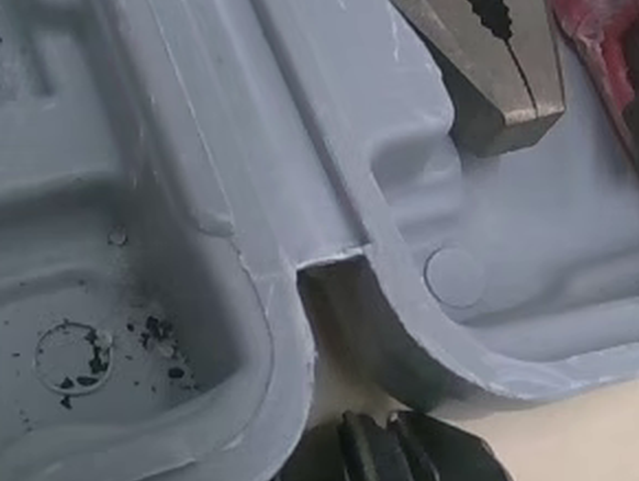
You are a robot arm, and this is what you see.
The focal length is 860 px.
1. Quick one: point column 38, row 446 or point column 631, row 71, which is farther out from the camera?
point column 631, row 71
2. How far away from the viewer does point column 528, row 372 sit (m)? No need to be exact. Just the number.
0.09
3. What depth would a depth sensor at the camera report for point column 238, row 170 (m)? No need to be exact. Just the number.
0.09
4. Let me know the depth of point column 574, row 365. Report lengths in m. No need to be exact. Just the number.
0.09
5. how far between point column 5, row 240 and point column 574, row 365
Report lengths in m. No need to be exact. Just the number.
0.06
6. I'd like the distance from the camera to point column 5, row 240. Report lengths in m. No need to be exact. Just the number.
0.09
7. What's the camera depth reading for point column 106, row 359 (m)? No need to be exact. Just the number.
0.09
